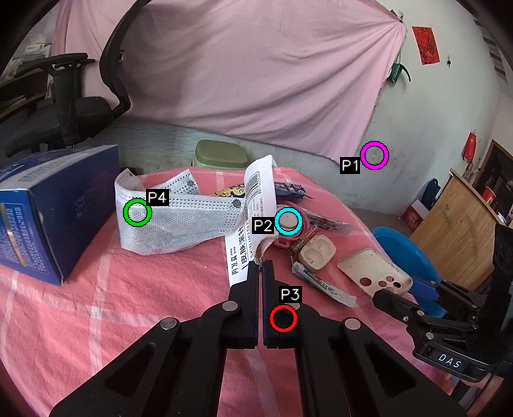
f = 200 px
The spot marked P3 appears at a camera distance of 74 millimetres.
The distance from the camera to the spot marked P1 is 1159 millimetres.
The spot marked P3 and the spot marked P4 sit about 104 millimetres from each other.
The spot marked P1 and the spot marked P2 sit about 1311 millimetres from each other.
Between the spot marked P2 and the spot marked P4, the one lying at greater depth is the spot marked P2.
